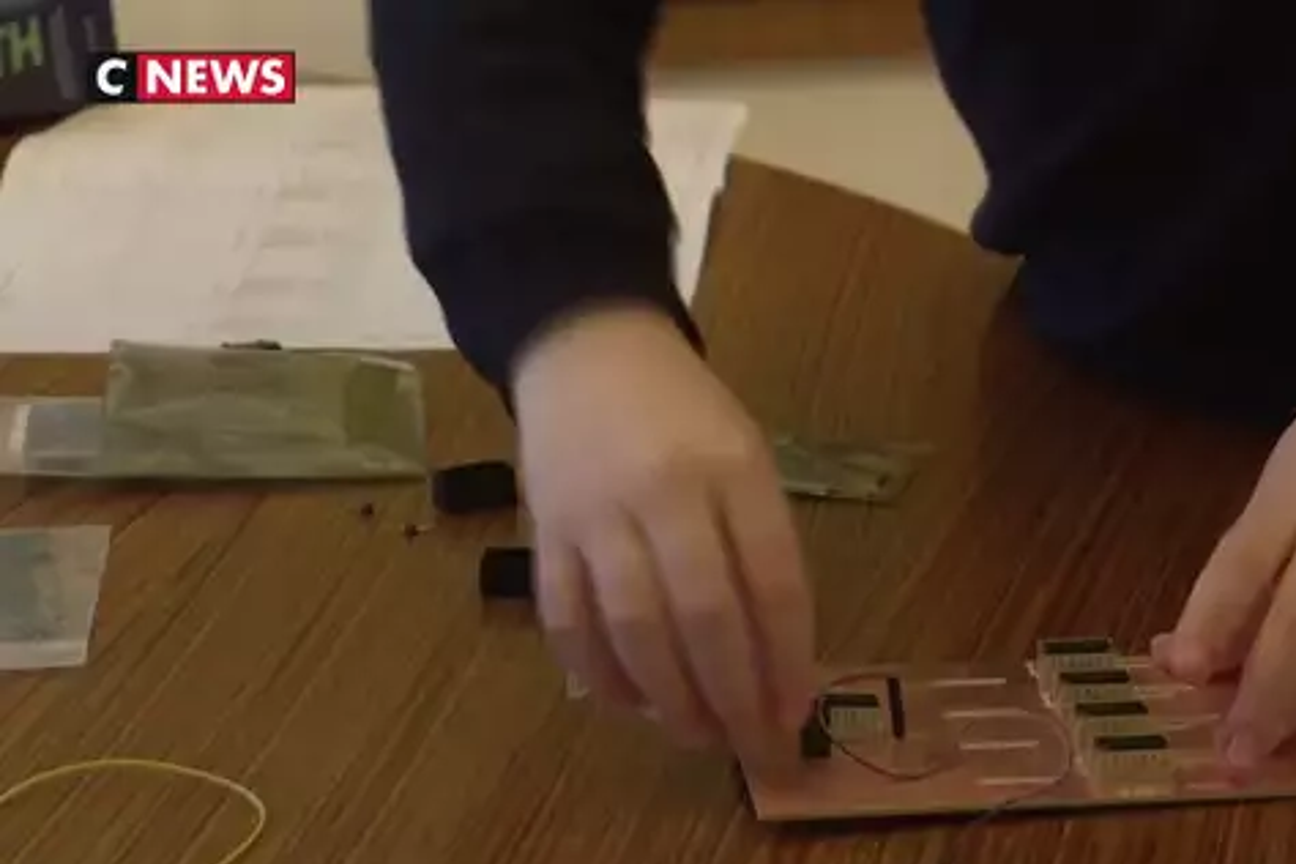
Depth reading at the clear plastic bag at pixel (261, 414)?
=> I'd estimate 1.43 meters.
How far away does pixel (827, 307) sit from the point where this was shot?
=> 1.55 meters from the camera.
what is distance of pixel (909, 684) to the camera
=> 1.25 meters.
